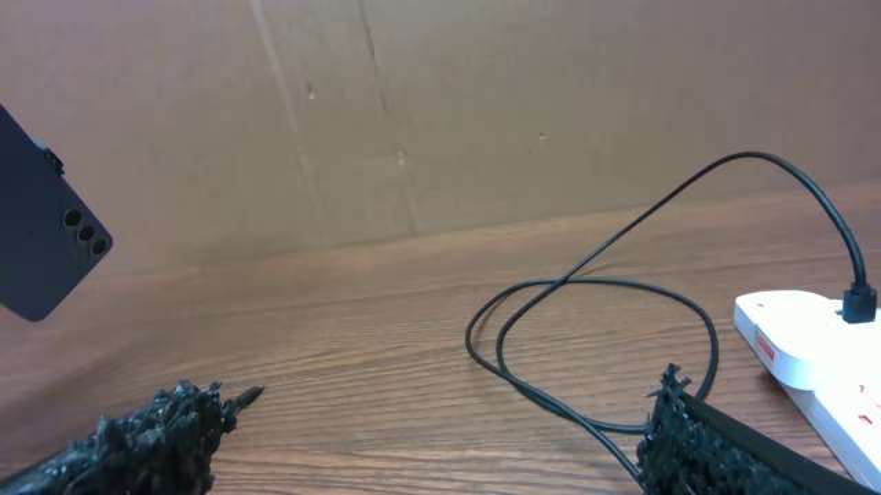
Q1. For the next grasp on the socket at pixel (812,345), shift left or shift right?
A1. right

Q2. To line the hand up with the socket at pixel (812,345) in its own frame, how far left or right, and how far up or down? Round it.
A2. 22 cm right / 9 cm down

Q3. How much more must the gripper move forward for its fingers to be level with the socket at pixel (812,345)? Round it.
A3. roughly 14 cm

